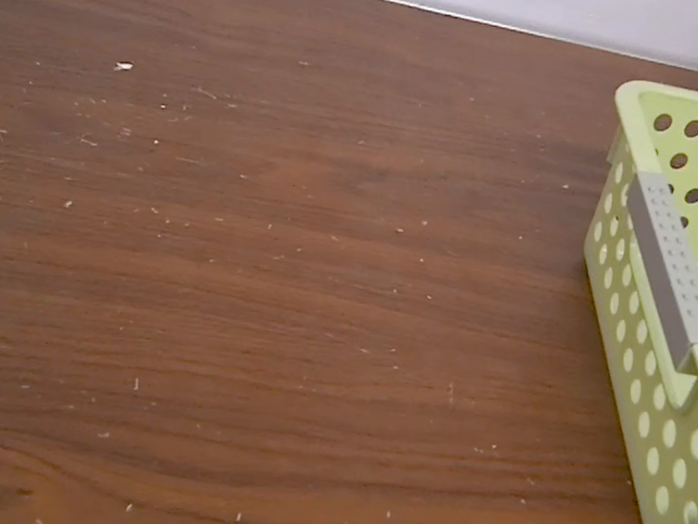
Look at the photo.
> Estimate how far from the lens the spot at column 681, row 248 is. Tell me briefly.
22.6 cm.
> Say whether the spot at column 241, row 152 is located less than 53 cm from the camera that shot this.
Yes.
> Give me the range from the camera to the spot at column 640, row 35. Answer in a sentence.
Its depth is about 55.0 cm.
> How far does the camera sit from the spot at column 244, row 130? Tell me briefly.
Roughly 39.3 cm from the viewpoint.
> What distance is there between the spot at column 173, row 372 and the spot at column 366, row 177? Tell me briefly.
Straight line: 14.4 cm.
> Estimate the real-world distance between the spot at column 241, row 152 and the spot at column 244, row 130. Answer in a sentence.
I'd say 1.7 cm.
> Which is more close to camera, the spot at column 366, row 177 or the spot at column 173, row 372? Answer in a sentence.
That's the spot at column 173, row 372.
